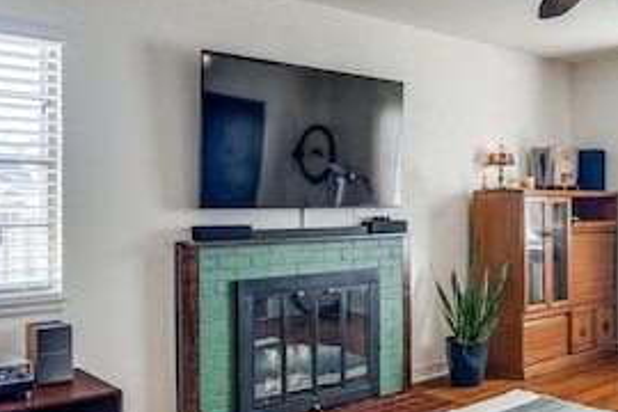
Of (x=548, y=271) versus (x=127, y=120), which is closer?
(x=127, y=120)

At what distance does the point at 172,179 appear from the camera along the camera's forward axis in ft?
12.0

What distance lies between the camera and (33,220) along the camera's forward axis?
331cm

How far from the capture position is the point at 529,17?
4.33 metres

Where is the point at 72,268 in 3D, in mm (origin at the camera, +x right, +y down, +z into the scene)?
(-1071, 288, 3374)

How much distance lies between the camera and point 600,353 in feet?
17.6

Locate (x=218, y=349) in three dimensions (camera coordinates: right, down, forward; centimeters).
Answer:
(-45, 74, 372)

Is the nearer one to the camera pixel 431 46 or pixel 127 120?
pixel 127 120

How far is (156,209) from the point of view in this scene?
3.63m

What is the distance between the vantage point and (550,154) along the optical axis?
17.6 ft

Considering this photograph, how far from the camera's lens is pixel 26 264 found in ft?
10.8

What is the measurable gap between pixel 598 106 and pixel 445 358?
8.12ft

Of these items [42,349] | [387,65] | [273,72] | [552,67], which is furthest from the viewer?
[552,67]

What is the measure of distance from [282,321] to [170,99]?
4.38 ft

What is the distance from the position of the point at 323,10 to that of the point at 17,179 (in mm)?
1993

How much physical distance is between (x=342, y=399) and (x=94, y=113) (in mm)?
2104

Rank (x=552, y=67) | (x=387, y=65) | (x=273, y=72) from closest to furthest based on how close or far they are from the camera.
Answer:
(x=273, y=72) → (x=387, y=65) → (x=552, y=67)

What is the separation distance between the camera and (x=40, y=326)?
3.07 m

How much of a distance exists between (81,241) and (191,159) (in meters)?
0.69

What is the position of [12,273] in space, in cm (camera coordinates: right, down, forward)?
(-129, 30, 326)

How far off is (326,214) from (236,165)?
2.47 feet

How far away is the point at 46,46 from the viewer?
3.32 m

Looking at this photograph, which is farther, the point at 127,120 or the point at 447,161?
the point at 447,161
